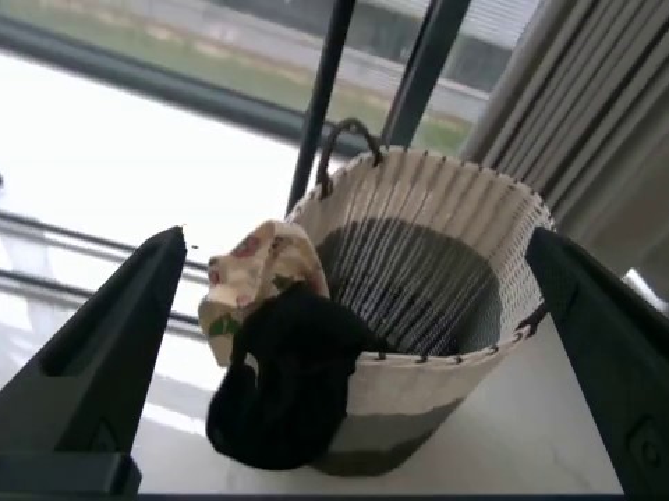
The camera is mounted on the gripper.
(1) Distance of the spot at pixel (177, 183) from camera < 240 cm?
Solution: Yes.
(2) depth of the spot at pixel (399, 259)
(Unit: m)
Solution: Around 0.854 m.
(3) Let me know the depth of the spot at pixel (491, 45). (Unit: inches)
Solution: Around 49.7 in.
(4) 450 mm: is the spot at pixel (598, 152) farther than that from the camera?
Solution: Yes.
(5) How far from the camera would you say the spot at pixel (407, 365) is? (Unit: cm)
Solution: Around 48.4 cm.
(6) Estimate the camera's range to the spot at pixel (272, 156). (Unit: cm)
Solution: Around 153.1 cm.
